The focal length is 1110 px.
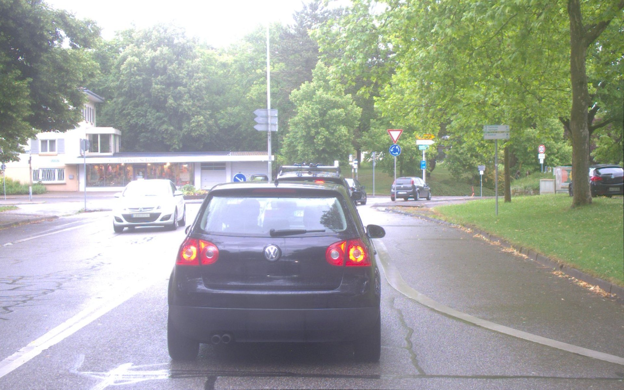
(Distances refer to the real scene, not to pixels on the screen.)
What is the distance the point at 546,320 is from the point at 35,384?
6.21 metres

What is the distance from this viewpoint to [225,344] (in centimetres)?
843

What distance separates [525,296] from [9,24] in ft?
102

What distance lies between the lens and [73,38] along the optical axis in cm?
4659

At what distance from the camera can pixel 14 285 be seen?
16.1 m

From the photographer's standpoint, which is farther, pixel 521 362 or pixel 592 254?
pixel 592 254

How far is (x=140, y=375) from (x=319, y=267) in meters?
1.61

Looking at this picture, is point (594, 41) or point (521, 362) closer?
point (521, 362)

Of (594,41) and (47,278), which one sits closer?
(47,278)

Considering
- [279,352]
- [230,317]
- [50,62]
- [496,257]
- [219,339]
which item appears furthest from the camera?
[50,62]

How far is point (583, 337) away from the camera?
35.9 feet

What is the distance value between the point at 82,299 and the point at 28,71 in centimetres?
2925

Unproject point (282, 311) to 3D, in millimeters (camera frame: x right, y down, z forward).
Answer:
(-202, 898, 8331)

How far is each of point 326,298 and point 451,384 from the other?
114cm

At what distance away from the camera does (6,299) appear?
1412cm

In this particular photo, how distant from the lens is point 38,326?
1148 centimetres

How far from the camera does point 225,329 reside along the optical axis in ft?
27.8

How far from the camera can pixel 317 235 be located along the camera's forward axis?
9.87m

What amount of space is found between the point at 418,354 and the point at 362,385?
5.41ft

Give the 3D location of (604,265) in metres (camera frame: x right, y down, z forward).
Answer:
(4.52, 1.13, 17.07)

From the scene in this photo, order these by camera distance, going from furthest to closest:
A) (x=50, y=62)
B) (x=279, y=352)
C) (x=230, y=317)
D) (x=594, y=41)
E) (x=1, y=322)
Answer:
(x=50, y=62) → (x=594, y=41) → (x=1, y=322) → (x=279, y=352) → (x=230, y=317)

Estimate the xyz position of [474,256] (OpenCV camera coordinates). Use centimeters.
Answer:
(322, 128, 2179)

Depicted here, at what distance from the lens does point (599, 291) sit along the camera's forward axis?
1576cm
